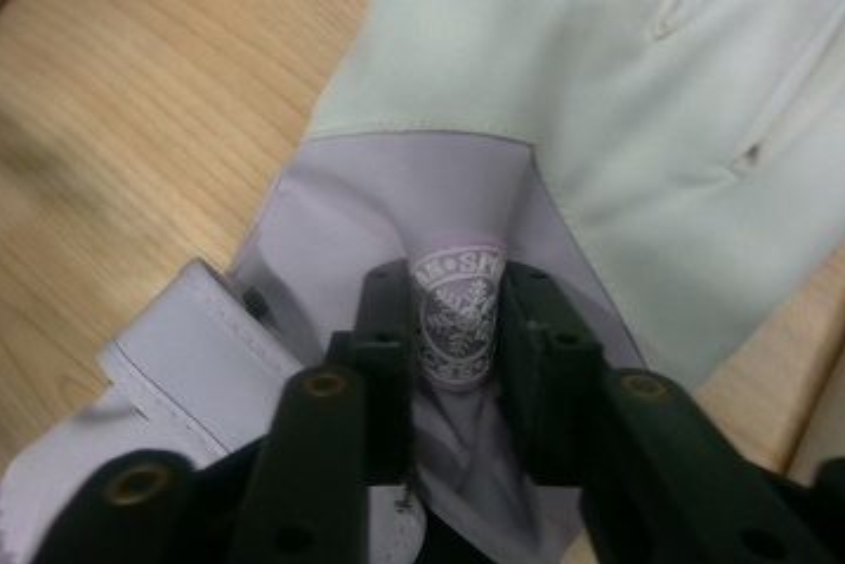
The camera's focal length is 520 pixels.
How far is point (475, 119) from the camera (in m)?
0.098
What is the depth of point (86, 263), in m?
0.172
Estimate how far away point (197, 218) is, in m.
0.170
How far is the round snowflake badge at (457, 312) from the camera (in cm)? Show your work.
Actual size ≈ 2.7 cm
Endpoints: (457, 246), (457, 390)
Size in pixels = 390 − 246 = 144 px
Depth = focal length × actual size ÷ size in pixels = 520 × 2.7 ÷ 144 = 9.8 cm
